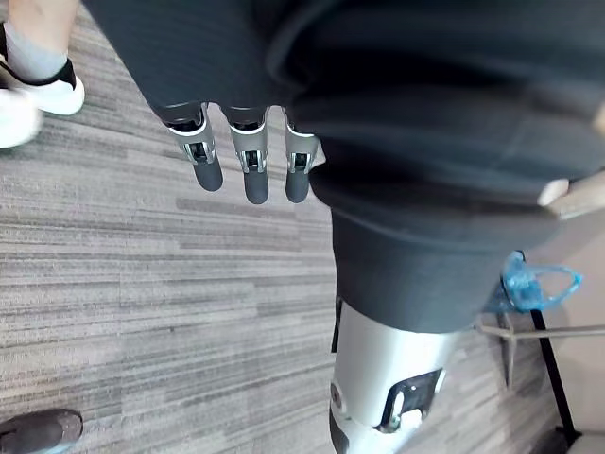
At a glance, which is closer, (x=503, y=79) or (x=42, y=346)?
(x=503, y=79)

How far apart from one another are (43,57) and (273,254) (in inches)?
21.56

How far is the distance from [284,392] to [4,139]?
2.320ft

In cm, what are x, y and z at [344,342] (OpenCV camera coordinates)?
(1.1, 3.4, 9.0)

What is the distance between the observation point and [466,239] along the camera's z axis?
5.9cm

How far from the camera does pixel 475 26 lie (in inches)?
1.70

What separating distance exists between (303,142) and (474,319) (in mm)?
95

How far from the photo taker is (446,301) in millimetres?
72

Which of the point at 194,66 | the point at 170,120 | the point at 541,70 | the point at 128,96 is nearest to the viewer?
the point at 541,70

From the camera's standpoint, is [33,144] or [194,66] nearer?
[194,66]

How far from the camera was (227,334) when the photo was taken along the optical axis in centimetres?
60.8

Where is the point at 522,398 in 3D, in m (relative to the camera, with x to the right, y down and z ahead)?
(1.001, 0.765, 1.328)

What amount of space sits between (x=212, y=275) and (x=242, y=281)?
0.070m

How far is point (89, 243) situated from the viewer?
0.515 metres

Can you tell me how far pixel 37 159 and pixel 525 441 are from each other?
6.299ft

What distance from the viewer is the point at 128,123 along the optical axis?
602 mm

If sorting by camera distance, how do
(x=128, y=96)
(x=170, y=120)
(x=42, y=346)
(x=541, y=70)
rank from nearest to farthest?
1. (x=541, y=70)
2. (x=170, y=120)
3. (x=42, y=346)
4. (x=128, y=96)

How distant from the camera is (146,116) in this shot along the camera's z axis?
62.8cm

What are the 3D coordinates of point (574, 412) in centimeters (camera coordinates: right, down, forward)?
(145.5, 97.1, 152.8)

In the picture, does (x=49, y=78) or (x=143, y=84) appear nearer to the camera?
(x=143, y=84)

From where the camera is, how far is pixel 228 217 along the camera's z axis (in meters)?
0.677

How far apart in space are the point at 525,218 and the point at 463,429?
1.269 meters

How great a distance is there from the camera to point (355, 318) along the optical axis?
0.273 ft
